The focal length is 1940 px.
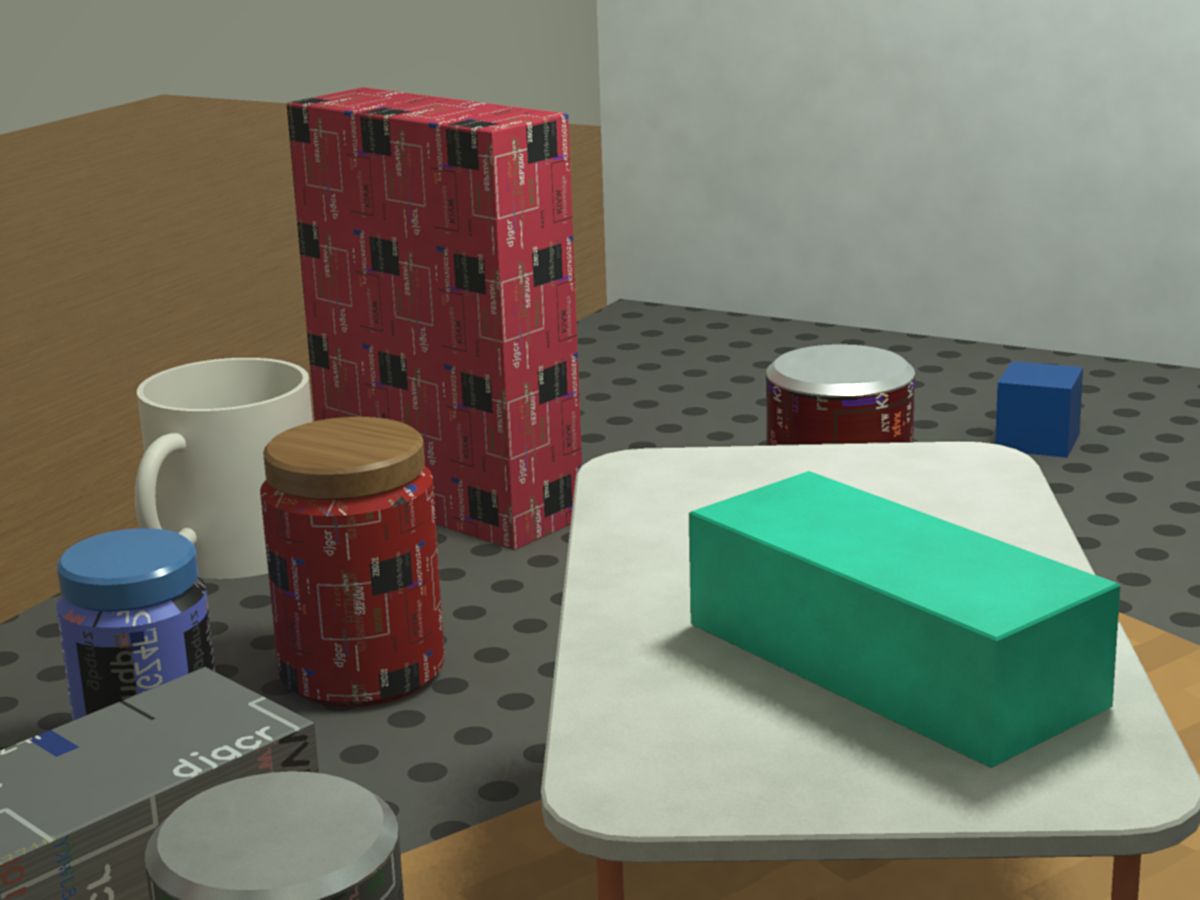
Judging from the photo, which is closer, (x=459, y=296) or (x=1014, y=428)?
(x=459, y=296)

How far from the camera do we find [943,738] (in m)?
0.551

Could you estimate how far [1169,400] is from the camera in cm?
123.7

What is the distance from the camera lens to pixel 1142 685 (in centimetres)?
58.3

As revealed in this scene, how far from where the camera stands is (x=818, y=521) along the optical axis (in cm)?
60.7

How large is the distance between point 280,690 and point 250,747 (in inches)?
7.73

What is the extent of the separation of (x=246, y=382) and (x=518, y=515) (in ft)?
0.565

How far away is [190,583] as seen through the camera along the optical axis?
812 mm

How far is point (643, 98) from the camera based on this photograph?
1.439m

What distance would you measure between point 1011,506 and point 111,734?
0.343 m

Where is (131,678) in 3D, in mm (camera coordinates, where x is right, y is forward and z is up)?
(-193, 802, -94)

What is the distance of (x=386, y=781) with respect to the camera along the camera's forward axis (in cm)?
81.7

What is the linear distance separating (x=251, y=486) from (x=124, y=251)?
378.9 centimetres

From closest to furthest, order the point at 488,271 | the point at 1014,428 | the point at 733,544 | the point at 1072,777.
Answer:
the point at 1072,777 < the point at 733,544 < the point at 488,271 < the point at 1014,428

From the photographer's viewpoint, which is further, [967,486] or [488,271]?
[488,271]

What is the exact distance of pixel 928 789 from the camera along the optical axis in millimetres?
531

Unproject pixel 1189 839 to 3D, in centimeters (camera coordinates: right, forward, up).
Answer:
(22.8, 75.2, -15.1)
